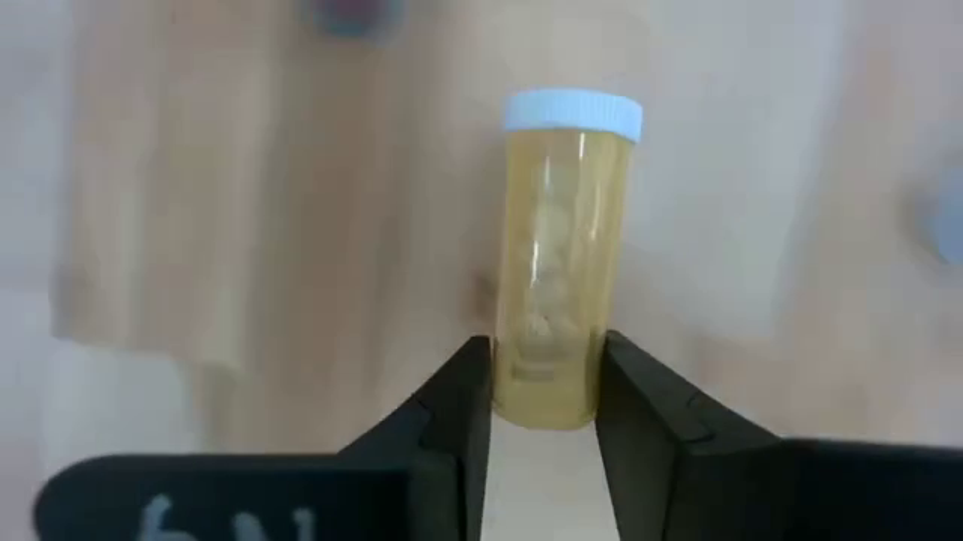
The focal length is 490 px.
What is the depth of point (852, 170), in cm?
11.6
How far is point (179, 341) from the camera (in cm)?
11.6
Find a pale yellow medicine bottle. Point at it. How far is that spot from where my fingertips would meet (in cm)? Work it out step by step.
Where the fingertips would meet: pixel (536, 355), depth ≈ 10.9 cm
Pale yellow medicine bottle: pixel (574, 128), depth ≈ 8.4 cm
Ahead = object depth − fingertip depth = 8.4 − 10.9 = -2.5 cm
Right of the fingertips ≈ 0.4 cm
Down from the fingertips ≈ -4.3 cm
Straight-line distance = √(ahead² + right² + down²) = √((-2.5)² + 0.4² + (-4.3)²) = 5.0 cm
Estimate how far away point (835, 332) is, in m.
0.122
